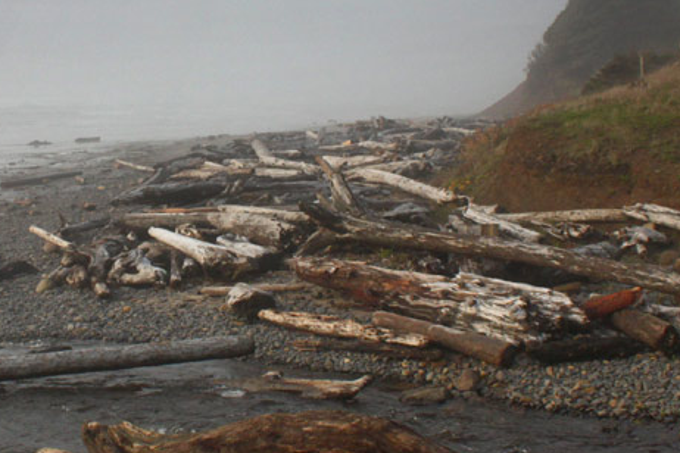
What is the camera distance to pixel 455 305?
999 centimetres

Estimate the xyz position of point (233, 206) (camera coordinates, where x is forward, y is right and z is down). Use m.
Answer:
(14.97, -2.15, -0.39)

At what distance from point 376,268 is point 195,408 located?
3.65m

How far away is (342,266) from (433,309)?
1612 millimetres

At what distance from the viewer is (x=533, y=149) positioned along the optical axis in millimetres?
18063

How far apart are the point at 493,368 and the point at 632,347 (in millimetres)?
1717

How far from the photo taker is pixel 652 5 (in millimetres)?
54002

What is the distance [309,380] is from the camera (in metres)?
8.87

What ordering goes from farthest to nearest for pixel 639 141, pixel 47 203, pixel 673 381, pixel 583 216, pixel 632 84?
pixel 632 84, pixel 47 203, pixel 639 141, pixel 583 216, pixel 673 381

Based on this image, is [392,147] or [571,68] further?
[571,68]

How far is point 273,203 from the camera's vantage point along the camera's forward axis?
16999mm

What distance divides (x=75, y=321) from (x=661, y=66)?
89.0 feet

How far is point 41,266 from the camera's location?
1379cm

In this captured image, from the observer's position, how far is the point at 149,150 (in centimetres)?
3486

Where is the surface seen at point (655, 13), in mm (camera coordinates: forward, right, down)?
(53808, 20407, -14327)

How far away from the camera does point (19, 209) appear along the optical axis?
19.5 meters

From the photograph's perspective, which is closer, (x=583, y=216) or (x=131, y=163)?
(x=583, y=216)

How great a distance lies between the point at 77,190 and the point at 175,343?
50.5 feet

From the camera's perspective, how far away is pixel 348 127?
1508 inches

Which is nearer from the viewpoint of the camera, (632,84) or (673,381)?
(673,381)

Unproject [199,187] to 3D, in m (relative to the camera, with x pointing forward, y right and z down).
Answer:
(16.81, -3.20, -0.87)

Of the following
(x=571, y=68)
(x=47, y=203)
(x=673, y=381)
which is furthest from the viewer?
(x=571, y=68)

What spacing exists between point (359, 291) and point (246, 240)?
3.27 metres
